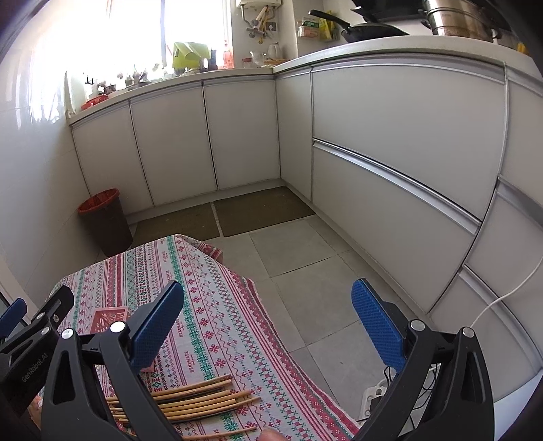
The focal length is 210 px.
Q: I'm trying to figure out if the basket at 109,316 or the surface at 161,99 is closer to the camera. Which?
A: the basket at 109,316
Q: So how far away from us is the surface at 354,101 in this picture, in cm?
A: approximately 54 cm
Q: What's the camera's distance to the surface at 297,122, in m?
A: approximately 0.92 m
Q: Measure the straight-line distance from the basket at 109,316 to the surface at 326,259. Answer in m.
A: approximately 0.75 m
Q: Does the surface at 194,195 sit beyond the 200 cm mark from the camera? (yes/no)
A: no
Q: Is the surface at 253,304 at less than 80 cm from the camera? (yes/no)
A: yes
